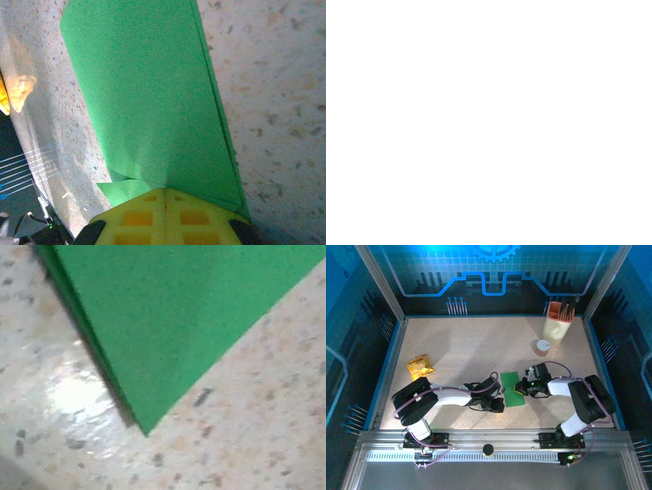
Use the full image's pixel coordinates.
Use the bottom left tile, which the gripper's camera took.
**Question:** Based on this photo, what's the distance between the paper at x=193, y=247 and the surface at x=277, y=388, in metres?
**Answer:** Estimated: 0.049 m.

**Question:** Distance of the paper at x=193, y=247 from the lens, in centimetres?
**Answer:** Approximately 9.7 cm.

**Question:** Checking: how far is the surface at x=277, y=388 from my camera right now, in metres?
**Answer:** About 0.127 m.

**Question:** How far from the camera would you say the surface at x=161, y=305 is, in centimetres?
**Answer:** Maybe 9.4 cm.

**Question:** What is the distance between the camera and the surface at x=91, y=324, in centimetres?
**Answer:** 8.4 cm, roughly.

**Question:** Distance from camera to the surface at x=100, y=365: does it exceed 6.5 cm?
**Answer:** Yes

